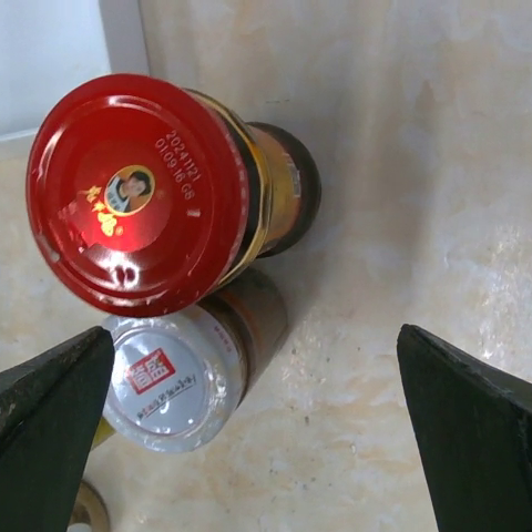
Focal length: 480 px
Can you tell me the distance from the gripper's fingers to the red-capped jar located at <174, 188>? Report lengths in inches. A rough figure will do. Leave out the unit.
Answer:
2
